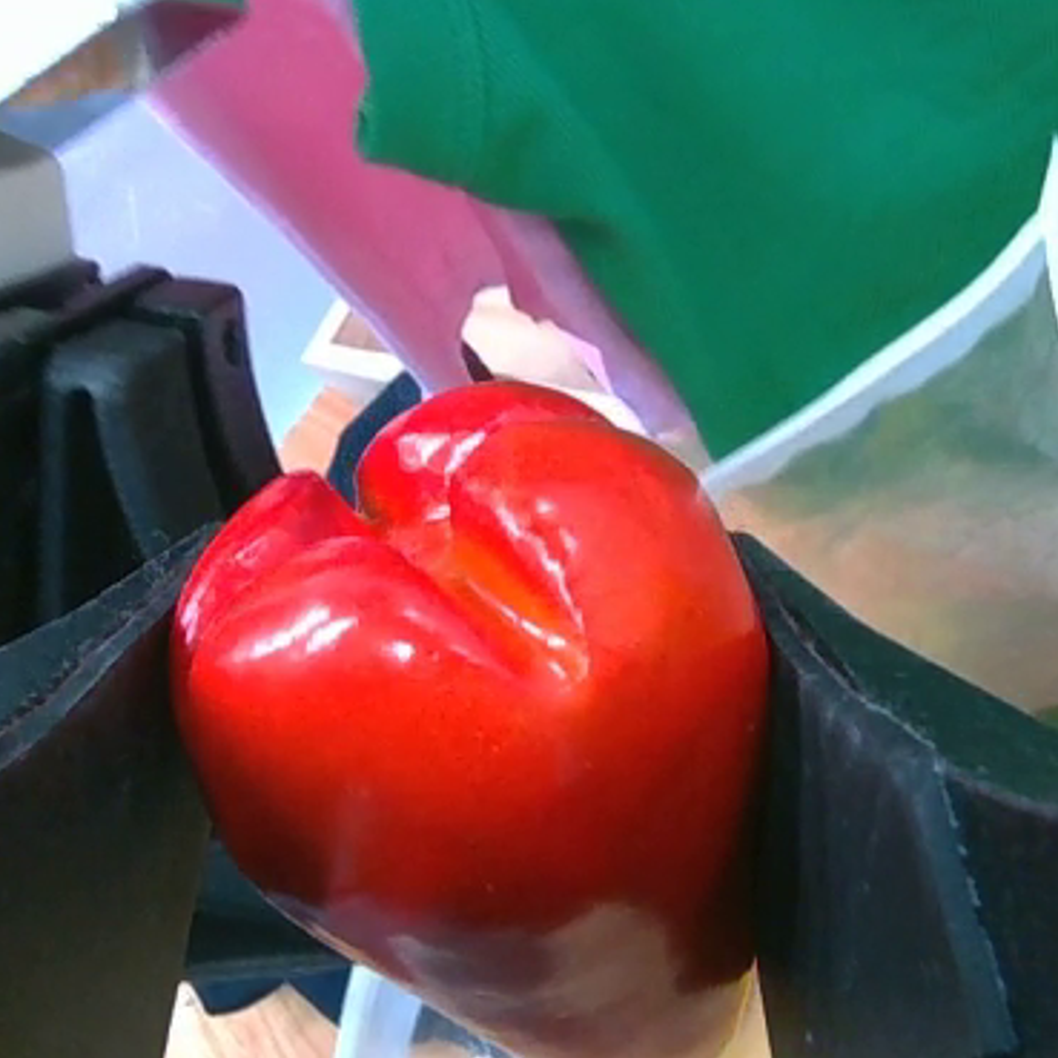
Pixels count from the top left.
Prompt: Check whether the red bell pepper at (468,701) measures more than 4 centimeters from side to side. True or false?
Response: True

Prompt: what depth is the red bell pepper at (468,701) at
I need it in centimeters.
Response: 9.3 centimeters

